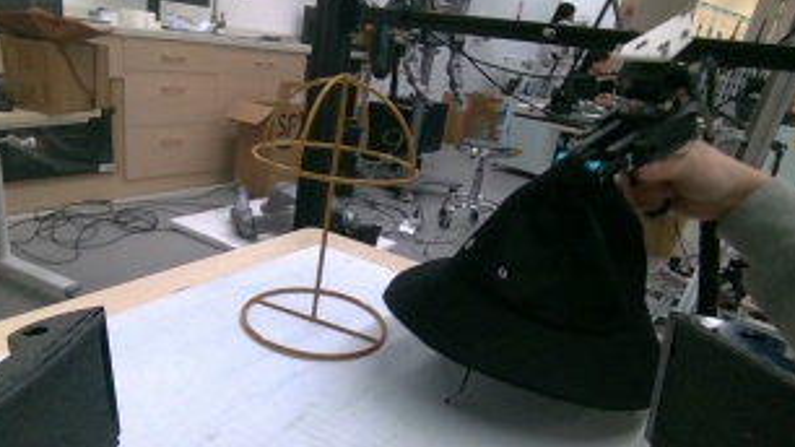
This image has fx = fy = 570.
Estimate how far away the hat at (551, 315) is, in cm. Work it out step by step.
True span ≈ 18.5 cm
Edge pixels: (486, 224), (618, 408)
Span in pixels = √((618 − 486)² + (408 − 224)²) = 226 px
Depth = focal length × true span ÷ span in pixels = 570 × 18.5 ÷ 226 = 46.7 cm
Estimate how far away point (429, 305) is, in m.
0.50
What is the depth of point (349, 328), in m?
0.62
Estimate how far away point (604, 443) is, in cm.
49.1
